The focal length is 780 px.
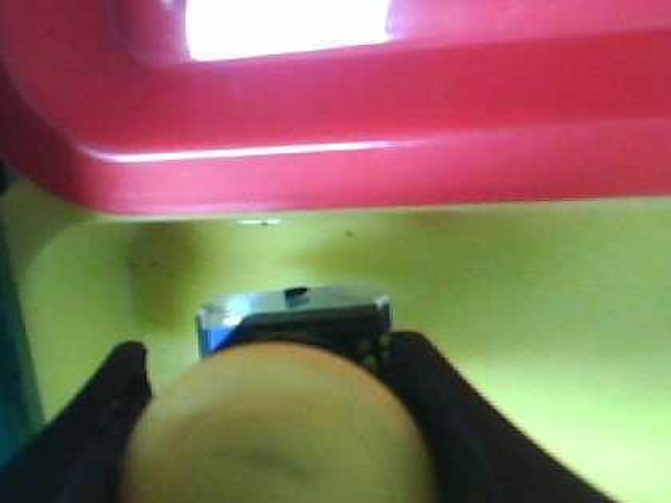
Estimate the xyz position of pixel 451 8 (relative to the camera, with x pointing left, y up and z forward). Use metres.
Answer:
(-0.023, 0.049, 0.157)

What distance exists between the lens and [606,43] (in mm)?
150

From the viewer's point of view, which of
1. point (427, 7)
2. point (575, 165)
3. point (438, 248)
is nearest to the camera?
point (575, 165)

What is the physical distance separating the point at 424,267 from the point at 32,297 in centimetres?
8.4

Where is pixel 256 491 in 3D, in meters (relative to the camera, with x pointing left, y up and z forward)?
(0.009, -0.026, 0.087)

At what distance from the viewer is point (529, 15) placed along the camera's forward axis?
0.510ft

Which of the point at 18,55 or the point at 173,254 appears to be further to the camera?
the point at 173,254

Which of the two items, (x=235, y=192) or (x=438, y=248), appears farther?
(x=438, y=248)

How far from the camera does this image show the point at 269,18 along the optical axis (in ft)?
0.531

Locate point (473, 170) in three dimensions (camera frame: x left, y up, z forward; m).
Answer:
(-0.024, 0.014, 0.138)

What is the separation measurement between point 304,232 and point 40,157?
0.061 metres

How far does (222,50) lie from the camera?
165 mm

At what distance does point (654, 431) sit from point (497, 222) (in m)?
0.060

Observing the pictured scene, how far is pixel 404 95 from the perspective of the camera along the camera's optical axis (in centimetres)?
14.7

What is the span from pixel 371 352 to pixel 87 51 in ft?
0.292

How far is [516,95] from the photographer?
142 mm

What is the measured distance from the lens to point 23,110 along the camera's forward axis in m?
0.141

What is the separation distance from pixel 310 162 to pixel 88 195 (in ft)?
0.144

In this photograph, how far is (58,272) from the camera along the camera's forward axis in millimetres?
155

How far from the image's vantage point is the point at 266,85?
0.157m

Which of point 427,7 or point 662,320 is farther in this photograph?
point 662,320

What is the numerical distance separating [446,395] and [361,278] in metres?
0.088

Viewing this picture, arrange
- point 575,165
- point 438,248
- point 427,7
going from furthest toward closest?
point 438,248
point 427,7
point 575,165
